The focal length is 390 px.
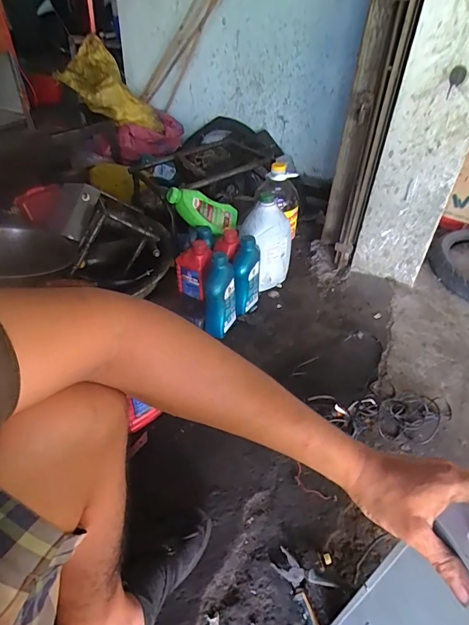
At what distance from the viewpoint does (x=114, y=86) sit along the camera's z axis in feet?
5.043

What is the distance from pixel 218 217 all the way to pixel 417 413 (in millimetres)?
768

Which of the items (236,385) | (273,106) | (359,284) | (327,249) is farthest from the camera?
(273,106)

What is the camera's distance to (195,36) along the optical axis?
1598mm

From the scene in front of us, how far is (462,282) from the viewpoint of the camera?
1.265 metres

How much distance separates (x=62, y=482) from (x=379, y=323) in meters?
1.037

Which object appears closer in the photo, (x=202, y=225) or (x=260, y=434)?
(x=260, y=434)

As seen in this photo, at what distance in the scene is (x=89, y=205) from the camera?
1.059m

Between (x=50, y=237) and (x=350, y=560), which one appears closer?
(x=350, y=560)

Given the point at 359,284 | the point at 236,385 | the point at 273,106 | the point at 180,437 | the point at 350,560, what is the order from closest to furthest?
1. the point at 236,385
2. the point at 350,560
3. the point at 180,437
4. the point at 359,284
5. the point at 273,106

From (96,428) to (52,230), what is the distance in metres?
0.979

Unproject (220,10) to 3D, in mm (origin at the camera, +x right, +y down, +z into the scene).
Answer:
(-55, -1178, 1530)

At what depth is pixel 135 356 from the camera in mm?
309

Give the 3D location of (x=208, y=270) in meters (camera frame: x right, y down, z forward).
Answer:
(-0.071, -0.117, 1.089)

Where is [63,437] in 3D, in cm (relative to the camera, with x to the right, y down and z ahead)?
(-12.5, 9.1, 28.6)

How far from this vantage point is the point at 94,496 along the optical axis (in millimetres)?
324

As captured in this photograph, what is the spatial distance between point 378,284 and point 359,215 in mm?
239

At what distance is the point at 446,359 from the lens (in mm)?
1085

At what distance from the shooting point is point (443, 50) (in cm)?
93.8

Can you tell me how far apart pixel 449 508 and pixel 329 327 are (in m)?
0.810

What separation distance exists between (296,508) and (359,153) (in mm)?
1000

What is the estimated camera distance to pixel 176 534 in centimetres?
66.7
